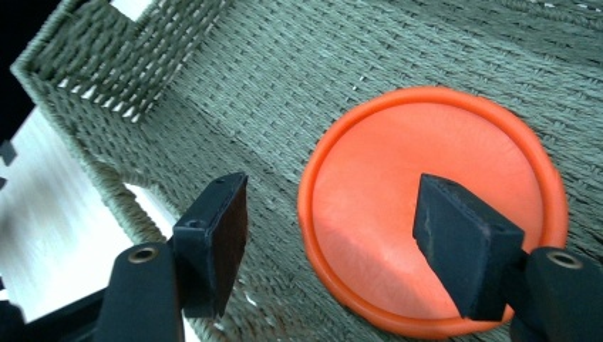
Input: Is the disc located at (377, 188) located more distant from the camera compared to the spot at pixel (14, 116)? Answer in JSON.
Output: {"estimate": false}
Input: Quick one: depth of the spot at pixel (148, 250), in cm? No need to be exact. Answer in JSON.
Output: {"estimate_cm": 7}
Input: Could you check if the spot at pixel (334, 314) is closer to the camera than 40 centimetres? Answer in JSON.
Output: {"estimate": true}
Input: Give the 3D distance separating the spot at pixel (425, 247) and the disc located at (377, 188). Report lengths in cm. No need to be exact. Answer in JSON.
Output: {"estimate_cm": 11}
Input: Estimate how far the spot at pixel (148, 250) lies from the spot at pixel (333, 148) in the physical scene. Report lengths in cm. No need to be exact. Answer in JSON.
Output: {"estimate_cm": 16}
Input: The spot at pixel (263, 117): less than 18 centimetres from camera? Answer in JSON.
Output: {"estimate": false}
